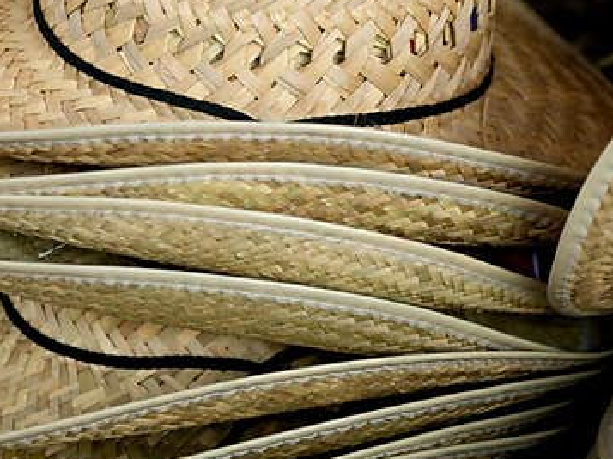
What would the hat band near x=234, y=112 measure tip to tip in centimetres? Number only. 19.0
